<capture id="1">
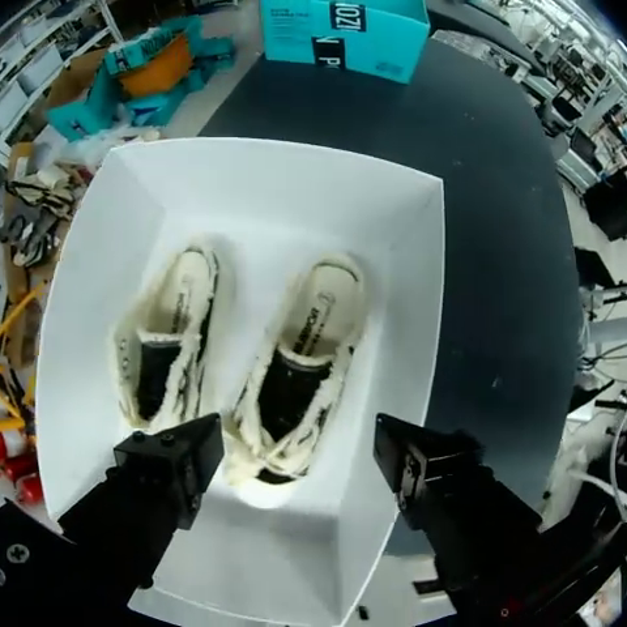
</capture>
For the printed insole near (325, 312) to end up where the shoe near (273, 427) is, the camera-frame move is 4.7 centimeters to the left, 9.8 centimeters down and 4.3 centimeters back.
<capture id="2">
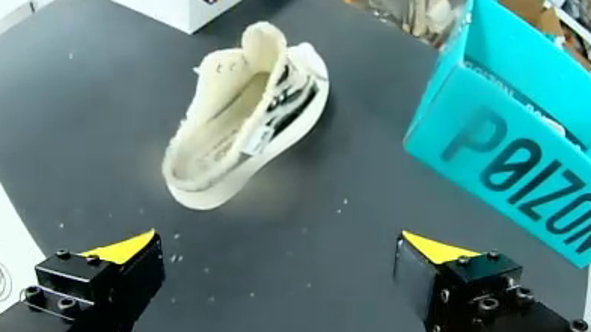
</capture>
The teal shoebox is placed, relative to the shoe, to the right in this shot.
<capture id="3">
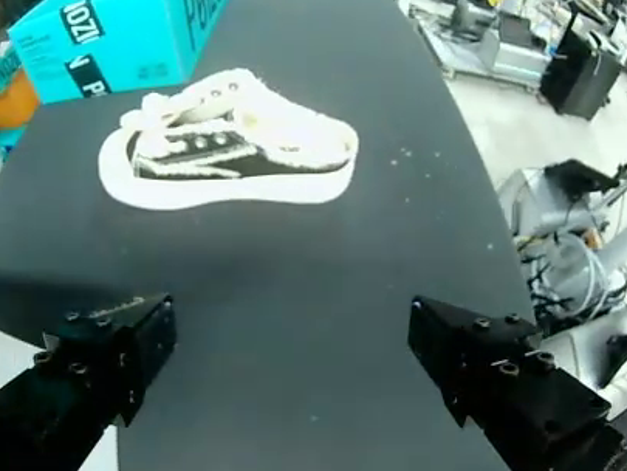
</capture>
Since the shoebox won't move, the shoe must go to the left in the image to meet it.
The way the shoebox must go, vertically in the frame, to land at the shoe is down.
